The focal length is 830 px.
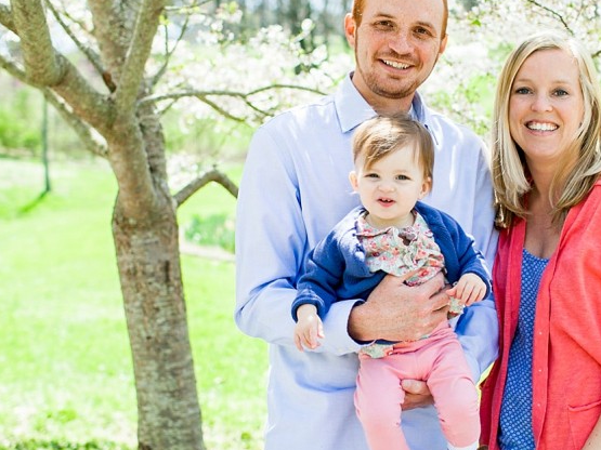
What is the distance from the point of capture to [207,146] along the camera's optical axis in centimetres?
1214

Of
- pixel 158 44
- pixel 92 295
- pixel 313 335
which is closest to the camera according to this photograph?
pixel 313 335

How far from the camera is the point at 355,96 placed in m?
1.98

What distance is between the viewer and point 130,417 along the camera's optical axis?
5.61 meters

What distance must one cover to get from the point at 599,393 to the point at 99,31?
2685 millimetres

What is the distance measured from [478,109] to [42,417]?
349 cm

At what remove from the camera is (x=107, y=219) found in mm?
11997

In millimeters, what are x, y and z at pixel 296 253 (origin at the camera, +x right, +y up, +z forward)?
(-8, -65, 1890)

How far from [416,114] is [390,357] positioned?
24.6 inches

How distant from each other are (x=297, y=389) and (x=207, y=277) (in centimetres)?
722

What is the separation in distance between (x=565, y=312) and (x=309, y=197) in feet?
2.08

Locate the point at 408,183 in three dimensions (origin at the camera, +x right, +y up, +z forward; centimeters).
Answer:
(23, 9, 175)

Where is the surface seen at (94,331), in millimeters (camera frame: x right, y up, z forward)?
(-1861, -974, 7841)

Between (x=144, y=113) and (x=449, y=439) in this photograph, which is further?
(x=144, y=113)

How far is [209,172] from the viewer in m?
3.69

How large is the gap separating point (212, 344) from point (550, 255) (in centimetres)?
577

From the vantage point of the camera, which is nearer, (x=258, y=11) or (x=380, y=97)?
(x=380, y=97)

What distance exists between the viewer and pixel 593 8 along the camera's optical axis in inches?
129

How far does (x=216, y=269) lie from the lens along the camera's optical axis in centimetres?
929

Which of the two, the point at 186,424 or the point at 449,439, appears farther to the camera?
the point at 186,424

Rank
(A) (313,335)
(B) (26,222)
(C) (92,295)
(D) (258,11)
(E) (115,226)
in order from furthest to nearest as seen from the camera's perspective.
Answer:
(D) (258,11), (B) (26,222), (C) (92,295), (E) (115,226), (A) (313,335)

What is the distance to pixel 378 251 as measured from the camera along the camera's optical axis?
5.83 ft

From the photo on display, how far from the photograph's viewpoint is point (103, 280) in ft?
31.8
